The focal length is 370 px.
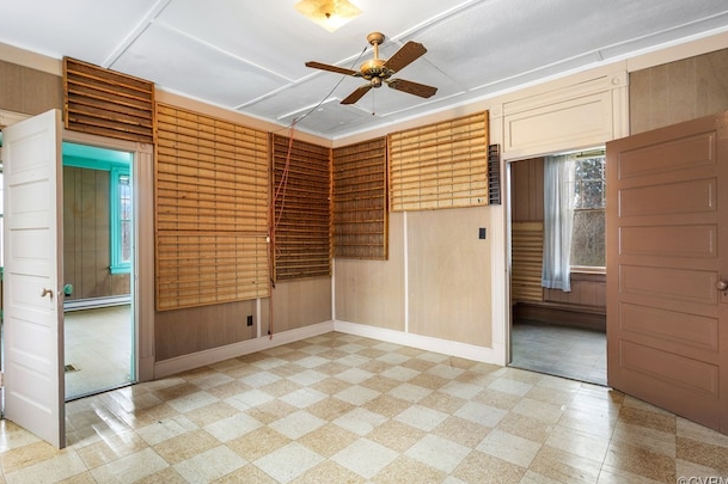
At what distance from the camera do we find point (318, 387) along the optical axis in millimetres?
3485

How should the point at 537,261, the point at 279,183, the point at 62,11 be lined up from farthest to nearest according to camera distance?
1. the point at 537,261
2. the point at 279,183
3. the point at 62,11

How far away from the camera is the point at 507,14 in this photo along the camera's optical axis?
8.48 ft

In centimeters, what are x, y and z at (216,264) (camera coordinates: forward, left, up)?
(424, 168, -26)

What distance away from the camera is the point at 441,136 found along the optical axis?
4.45 meters

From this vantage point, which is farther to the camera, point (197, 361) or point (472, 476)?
point (197, 361)

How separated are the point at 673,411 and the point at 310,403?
9.46 ft

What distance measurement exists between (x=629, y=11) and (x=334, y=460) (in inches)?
144

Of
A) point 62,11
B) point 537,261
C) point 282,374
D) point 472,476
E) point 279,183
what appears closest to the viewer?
point 472,476

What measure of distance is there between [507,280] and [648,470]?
6.75ft

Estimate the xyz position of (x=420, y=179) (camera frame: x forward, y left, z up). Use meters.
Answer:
(4.66, -0.71, 0.79)

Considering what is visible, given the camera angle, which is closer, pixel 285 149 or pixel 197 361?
pixel 197 361

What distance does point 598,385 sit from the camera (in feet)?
11.2

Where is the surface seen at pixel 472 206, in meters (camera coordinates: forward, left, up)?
(4.20, -1.25, 0.41)

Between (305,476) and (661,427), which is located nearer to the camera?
(305,476)

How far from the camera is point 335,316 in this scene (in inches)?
223

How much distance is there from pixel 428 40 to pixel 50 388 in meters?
3.69

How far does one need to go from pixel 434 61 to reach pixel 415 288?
105 inches

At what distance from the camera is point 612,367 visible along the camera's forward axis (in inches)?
129

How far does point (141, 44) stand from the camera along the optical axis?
9.81 feet

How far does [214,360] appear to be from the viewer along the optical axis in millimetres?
4223

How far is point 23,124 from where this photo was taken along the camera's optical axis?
2752mm

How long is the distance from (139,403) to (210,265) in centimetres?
152
